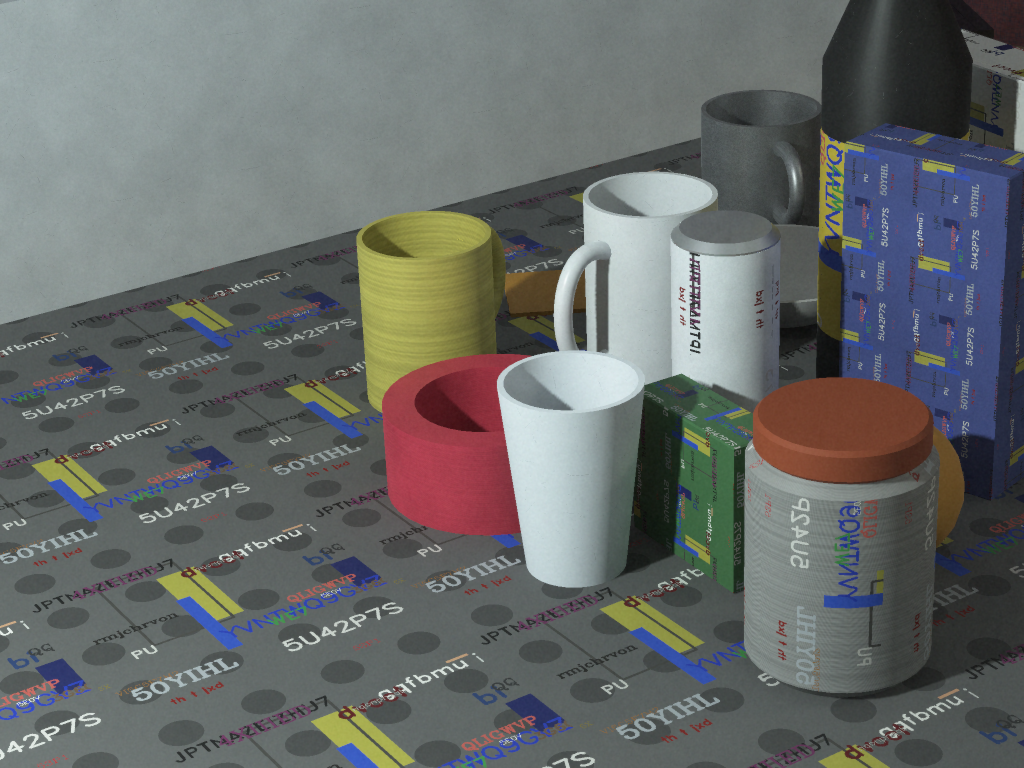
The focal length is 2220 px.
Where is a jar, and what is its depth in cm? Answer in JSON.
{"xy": [840, 536], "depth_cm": 90.2}
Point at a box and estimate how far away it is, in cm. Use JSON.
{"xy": [694, 476], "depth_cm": 102.4}
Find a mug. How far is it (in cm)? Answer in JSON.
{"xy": [764, 154], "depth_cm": 139.3}
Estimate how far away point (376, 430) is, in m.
1.193
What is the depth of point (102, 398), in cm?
124.3
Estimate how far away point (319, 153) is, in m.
1.554
